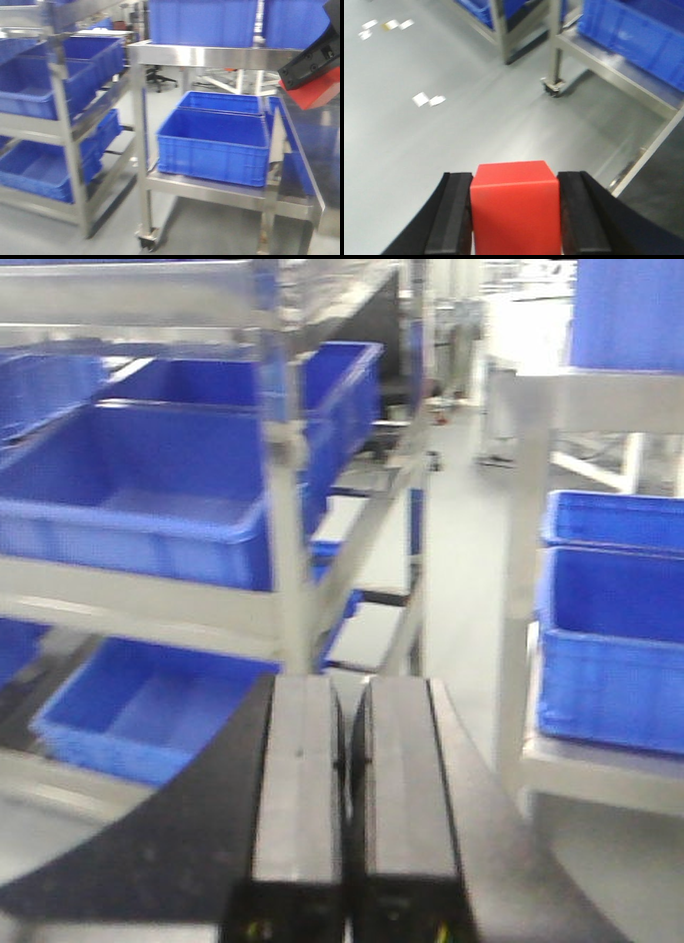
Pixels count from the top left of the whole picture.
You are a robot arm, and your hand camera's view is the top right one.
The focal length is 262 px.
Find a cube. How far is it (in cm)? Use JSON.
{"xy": [517, 212], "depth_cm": 11.0}
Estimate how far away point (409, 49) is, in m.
1.54
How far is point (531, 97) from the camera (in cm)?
129.6
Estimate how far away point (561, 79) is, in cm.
123.0
